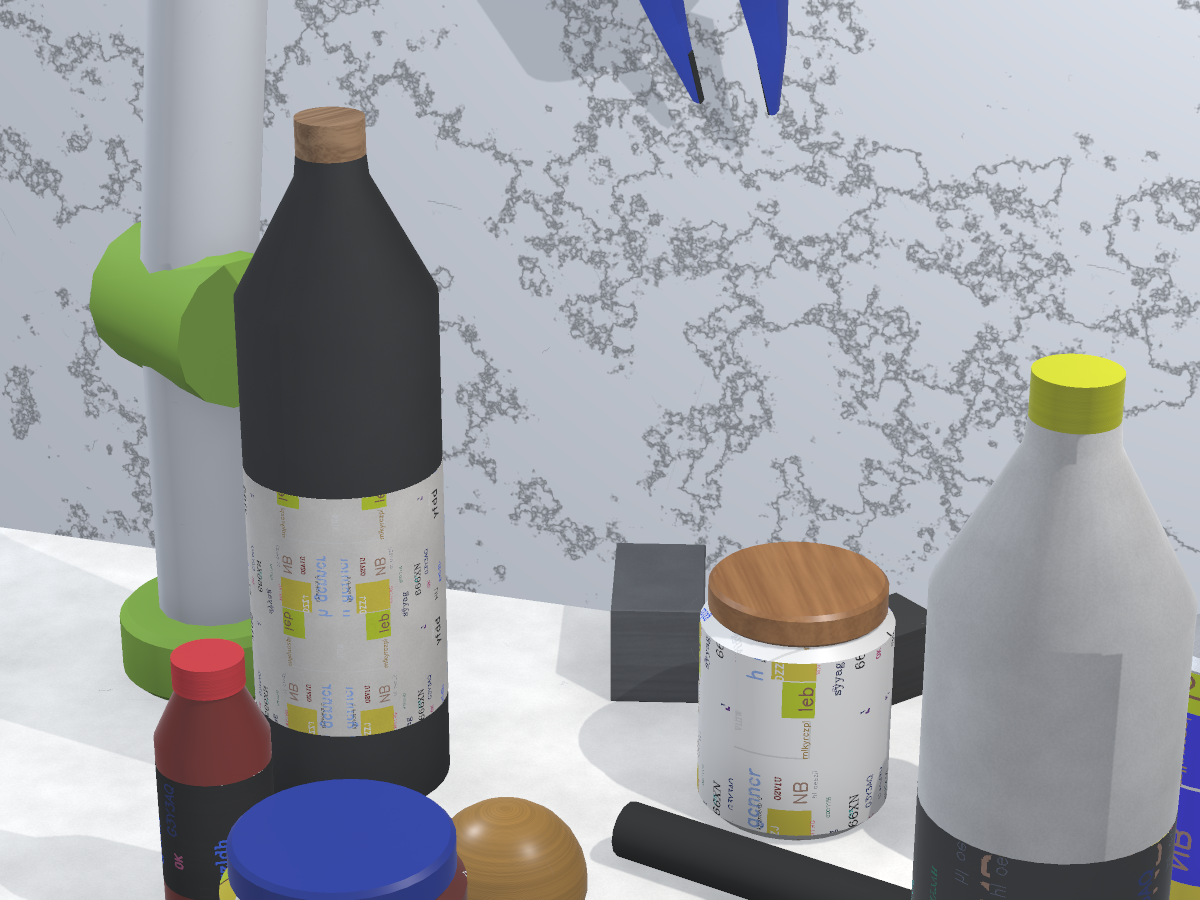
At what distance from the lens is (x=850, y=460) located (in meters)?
1.559

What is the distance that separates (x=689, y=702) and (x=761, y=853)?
7.17 inches

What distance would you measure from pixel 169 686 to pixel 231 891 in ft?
1.212

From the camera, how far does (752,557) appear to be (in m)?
1.201

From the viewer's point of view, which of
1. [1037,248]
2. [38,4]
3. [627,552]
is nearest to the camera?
[627,552]

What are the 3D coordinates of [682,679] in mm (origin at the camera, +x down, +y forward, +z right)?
(111, 1302, 40)

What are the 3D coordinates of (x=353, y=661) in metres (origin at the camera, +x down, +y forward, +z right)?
(0.093, 1.181, -0.108)

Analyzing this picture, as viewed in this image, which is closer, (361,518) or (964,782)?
(964,782)

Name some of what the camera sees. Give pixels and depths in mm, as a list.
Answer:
- bottle (344, 476): 1146 mm

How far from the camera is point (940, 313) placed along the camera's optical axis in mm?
1509

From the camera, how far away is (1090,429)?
2.798 ft

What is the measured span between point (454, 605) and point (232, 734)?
321 millimetres

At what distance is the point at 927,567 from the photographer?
1.570 metres

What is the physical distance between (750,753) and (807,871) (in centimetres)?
7.1

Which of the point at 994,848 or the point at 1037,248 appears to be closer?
the point at 994,848

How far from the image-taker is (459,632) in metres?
1.377

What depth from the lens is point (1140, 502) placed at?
0.866 metres

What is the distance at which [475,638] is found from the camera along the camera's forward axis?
1.371m
